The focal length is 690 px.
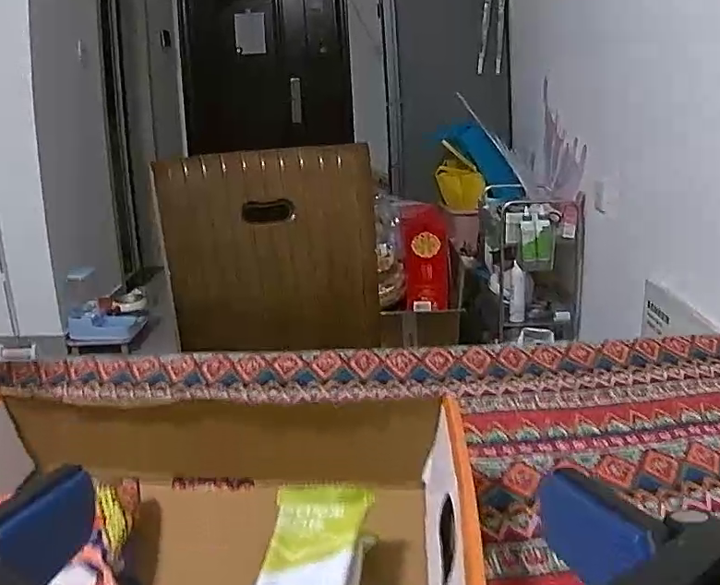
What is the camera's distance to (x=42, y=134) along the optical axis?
8.576 ft

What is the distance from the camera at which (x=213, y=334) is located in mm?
1192

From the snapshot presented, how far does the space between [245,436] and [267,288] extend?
0.765 meters

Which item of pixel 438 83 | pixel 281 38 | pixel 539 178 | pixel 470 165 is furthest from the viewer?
pixel 281 38

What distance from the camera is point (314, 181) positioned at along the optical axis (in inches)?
48.04

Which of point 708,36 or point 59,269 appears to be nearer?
point 708,36

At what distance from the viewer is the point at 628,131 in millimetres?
1586

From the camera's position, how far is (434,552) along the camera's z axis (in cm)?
36.2

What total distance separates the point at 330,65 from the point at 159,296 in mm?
2091

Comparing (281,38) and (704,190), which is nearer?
(704,190)

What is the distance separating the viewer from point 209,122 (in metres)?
4.701

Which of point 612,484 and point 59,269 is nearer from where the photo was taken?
point 612,484

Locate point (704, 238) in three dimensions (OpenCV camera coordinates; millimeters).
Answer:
(671, -107, 1215)

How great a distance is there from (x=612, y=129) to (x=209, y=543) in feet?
5.325

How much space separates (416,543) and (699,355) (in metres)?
0.402

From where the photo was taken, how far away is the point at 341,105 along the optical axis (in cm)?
468.3

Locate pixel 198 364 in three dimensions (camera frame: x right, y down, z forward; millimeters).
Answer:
(-159, 71, 666)

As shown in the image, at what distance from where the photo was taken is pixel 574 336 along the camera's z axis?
82.69 inches

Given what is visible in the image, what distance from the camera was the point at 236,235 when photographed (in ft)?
3.868

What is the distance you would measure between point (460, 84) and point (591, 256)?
129.9 centimetres

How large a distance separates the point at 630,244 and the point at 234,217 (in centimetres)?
100.6

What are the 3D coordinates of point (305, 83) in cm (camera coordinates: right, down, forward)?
(-37.2, -145.9, 463.9)

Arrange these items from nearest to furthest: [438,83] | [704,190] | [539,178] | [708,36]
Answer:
[708,36], [704,190], [539,178], [438,83]
